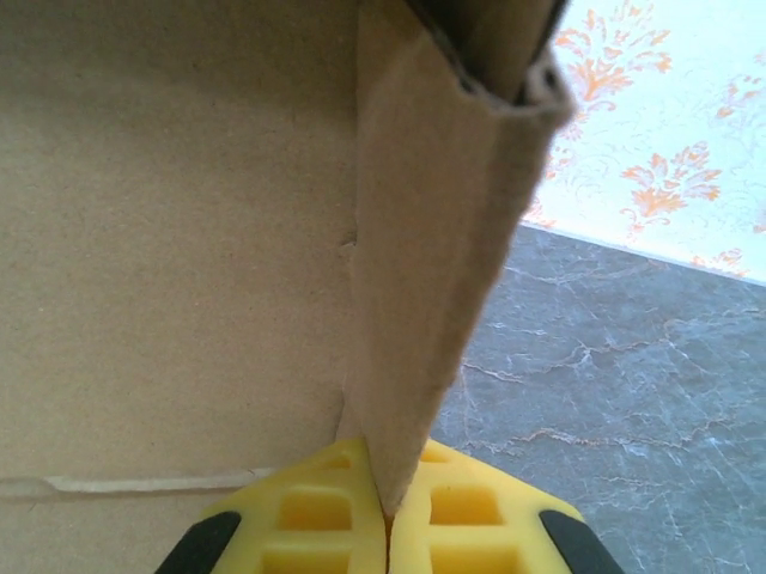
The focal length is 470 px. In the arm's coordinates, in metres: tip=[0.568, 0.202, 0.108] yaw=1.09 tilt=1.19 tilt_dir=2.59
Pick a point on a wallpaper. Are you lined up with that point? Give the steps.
Wallpaper: at (655, 173)
Where the gripper would land if lowered vertically: (346, 555)
Error right in the picture ≈ 0.172 m
Error up in the picture ≈ 0.200 m
Picture right, in the arm's axes = (cos(yaw), sin(yaw)) = (cos(1.09), sin(1.09)) = (0.462, 0.887)
Picture up, in the arm's axes = (-sin(yaw), cos(yaw)) = (-0.887, 0.462)
Move = error right * picture right + error up * picture up = 0.172 * (0.462, 0.887) + 0.200 * (-0.887, 0.462) = (-0.098, 0.245) m
New position = tip + move = (0.568, 0.202) + (-0.098, 0.245) = (0.470, 0.447) m
Distance to move = sqrt((-0.098)^2 + 0.245^2) = 0.264 m
Lined up (within 0.02 m)? 0.264 >= 0.02, so no
